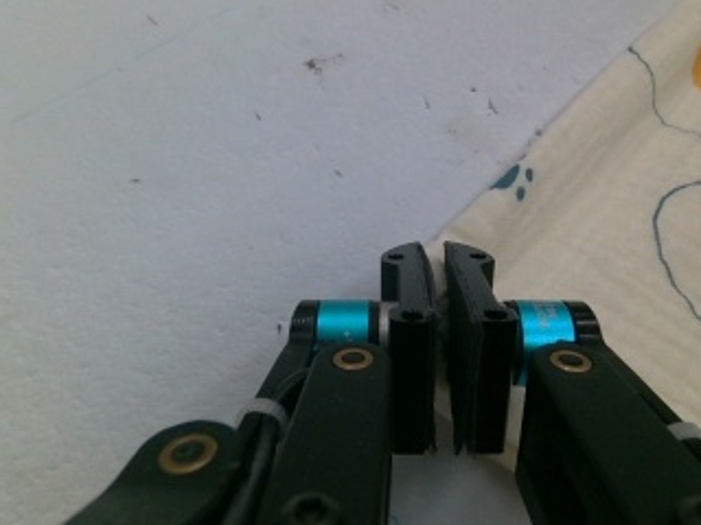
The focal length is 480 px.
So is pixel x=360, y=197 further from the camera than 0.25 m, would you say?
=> No
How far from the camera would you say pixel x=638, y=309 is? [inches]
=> 4.6 in
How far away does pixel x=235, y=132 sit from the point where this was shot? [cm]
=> 14.1 cm
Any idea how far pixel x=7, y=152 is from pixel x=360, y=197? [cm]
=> 9.7 cm
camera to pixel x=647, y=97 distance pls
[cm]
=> 15.1 cm
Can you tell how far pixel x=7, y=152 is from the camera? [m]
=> 0.136 m
